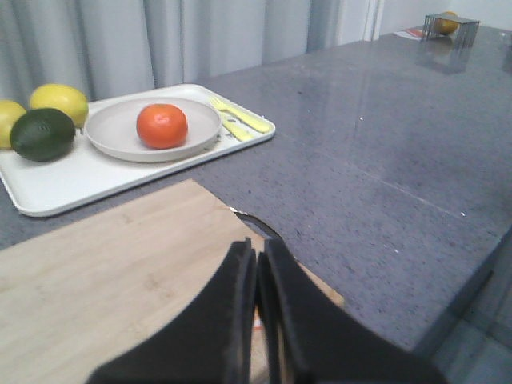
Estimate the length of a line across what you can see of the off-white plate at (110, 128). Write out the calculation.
True size ≈ 19.3 cm
Edges: (85, 129), (218, 129)
Apparent size = 218 − 85 = 133 px
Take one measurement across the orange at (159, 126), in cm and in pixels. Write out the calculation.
True size ≈ 6.8 cm
Edges: (137, 126), (187, 126)
Apparent size = 187 − 137 = 50 px
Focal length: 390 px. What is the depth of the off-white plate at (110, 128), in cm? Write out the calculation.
Distance from the camera = focal length × true size ÷ apparent size = 390 × 19.3 ÷ 133 = 56.6 cm
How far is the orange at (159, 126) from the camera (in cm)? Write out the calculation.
Distance from the camera = focal length × true size ÷ apparent size = 390 × 6.8 ÷ 50 = 53.0 cm
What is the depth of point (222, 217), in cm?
42.3
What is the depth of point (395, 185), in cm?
52.3
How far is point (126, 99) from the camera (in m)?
0.719
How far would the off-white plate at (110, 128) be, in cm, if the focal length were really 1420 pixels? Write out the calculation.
Distance from the camera = focal length × true size ÷ apparent size = 1420 × 19.3 ÷ 133 = 206.1 cm
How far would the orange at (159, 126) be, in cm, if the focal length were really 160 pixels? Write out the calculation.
Distance from the camera = focal length × true size ÷ apparent size = 160 × 6.8 ÷ 50 = 21.8 cm
